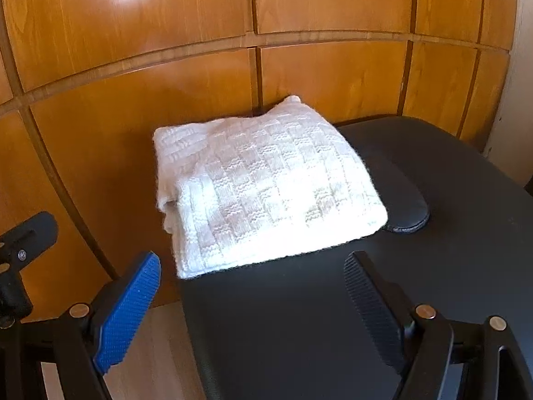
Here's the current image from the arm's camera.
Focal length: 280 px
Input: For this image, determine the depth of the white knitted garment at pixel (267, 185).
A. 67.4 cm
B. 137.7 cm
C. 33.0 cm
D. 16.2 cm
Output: C
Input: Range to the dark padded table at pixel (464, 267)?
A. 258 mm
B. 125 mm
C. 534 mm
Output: A
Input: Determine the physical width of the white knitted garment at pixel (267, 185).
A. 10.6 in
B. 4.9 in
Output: A
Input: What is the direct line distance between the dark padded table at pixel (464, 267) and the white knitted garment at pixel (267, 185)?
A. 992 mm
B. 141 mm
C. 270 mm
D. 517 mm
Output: C
